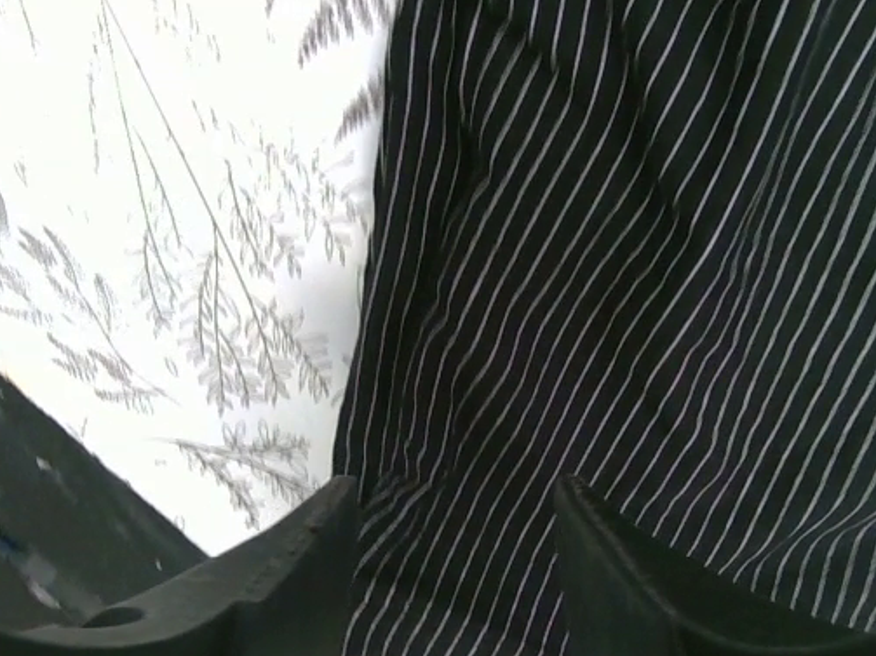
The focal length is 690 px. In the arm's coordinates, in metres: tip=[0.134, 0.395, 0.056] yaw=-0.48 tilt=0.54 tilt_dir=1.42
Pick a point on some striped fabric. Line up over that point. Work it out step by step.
Striped fabric: at (695, 256)
Spot straight below the gripper: (478, 439)
Gap right in the image ≈ 0.048 m
Gap up in the image ≈ 0.049 m
Image right, in the arm's axes = (cos(yaw), sin(yaw)) = (cos(-0.48), sin(-0.48)) = (0.887, -0.462)
Image up, in the arm's axes = (-sin(yaw), cos(yaw)) = (0.462, 0.887)
Move = gap right · image right + gap up · image up = 0.048 · (0.887, -0.462) + 0.049 · (0.462, 0.887) = (0.065, 0.021) m
Target = tip + move = (0.134, 0.395) + (0.065, 0.021) = (0.199, 0.416) m
Length of the move = √(0.065² + 0.021²) = 0.068 m
Lined up before moving (within 0.02 m)? 0.068 ≥ 0.02, so no
